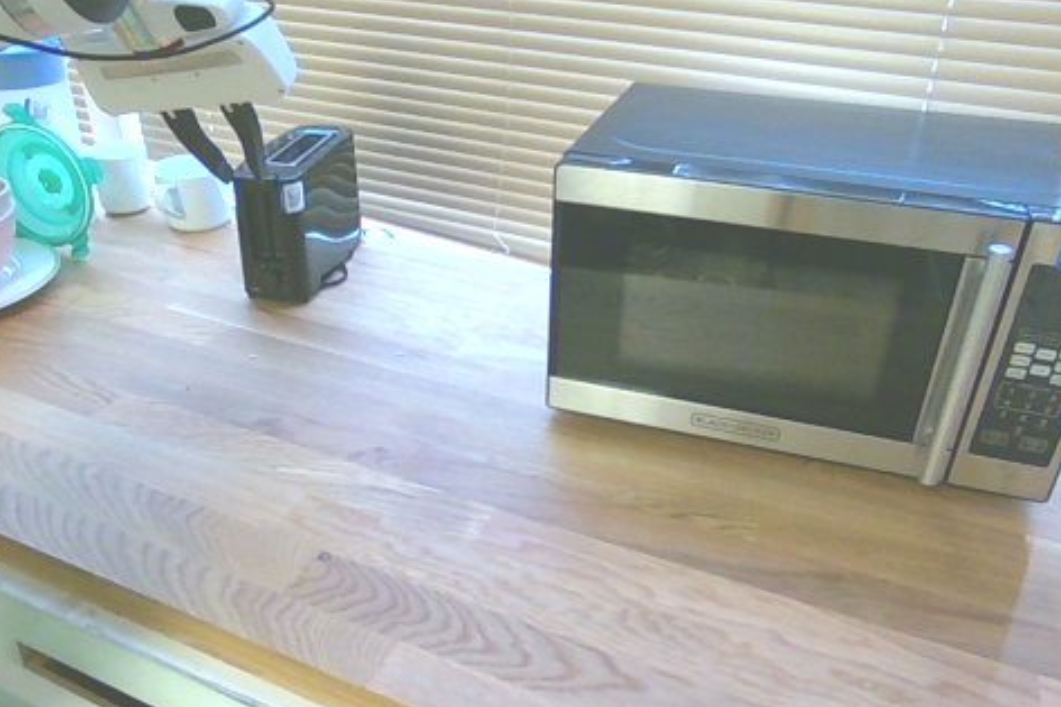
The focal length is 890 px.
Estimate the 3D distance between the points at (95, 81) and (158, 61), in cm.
7.1
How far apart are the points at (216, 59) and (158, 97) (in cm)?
8.1
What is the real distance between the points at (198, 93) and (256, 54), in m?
0.08
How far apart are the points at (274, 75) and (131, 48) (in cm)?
12.5
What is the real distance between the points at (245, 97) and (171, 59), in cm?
6.8
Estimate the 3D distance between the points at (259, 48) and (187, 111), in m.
0.12
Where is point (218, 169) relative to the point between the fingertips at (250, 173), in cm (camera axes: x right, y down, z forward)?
-2.7, -0.2, -1.4
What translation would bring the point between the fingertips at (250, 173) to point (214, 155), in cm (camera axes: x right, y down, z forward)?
-2.7, -1.2, -2.7
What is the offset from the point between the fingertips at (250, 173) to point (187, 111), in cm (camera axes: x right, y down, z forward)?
-3.9, -4.4, -6.6
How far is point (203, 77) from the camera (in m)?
0.78
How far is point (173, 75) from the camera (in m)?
0.78
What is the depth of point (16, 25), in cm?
62.3
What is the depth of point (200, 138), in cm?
84.5
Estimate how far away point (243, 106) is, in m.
0.81
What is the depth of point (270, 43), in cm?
74.6
